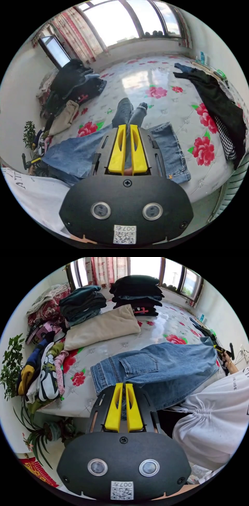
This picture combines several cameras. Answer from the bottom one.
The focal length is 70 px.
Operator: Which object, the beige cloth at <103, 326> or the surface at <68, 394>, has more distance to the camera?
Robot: beige cloth at <103, 326>
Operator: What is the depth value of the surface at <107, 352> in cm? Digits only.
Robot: 36.6
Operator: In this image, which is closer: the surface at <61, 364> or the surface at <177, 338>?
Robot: surface at <61, 364>
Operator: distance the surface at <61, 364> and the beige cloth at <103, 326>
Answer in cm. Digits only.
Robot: 36.1
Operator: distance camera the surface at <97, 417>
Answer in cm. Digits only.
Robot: 6.8
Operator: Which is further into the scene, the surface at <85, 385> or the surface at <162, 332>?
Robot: surface at <162, 332>
